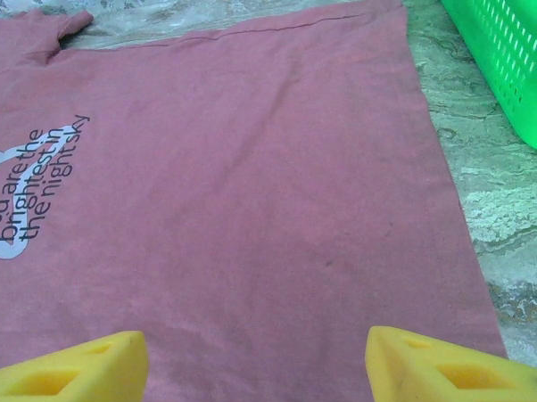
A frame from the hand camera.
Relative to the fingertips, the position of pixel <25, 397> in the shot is lower.
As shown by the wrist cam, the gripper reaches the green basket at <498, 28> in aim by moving up.
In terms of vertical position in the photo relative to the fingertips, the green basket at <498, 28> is further up.
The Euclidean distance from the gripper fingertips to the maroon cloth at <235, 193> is 6.7 in.
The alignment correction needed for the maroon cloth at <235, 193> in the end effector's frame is 0.5 in left and 0.9 in down.
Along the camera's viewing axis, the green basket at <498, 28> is 9.2 in out.
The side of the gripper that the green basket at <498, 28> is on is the right.
